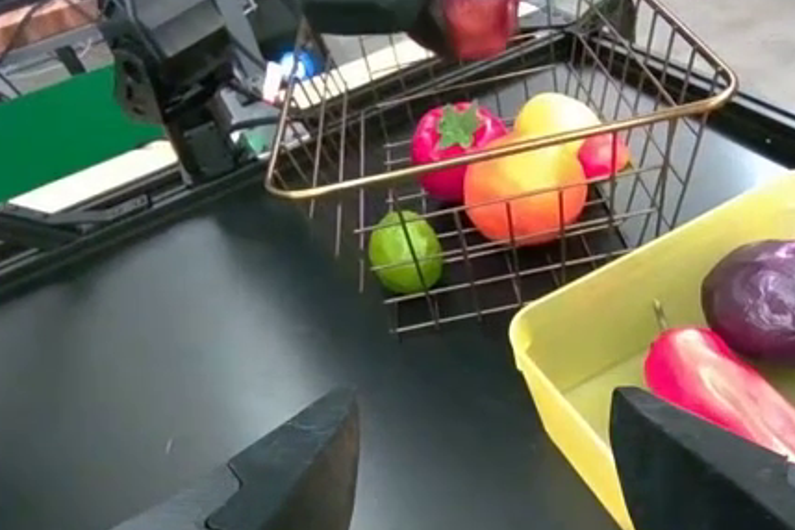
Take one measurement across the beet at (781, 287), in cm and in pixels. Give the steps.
Actual size ≈ 5.7 cm
Opposite edges: (781, 241), (781, 365)
Size in the image = 365 - 241 = 124 px
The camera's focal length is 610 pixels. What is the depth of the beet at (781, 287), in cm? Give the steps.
Depth = focal length · actual size / size in the image = 610 · 5.7 / 124 = 28.0 cm
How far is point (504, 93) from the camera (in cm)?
56.8
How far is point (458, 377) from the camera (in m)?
0.34
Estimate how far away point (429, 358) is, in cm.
35.3
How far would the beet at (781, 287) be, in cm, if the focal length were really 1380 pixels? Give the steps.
Depth = focal length · actual size / size in the image = 1380 · 5.7 / 124 = 63.4 cm
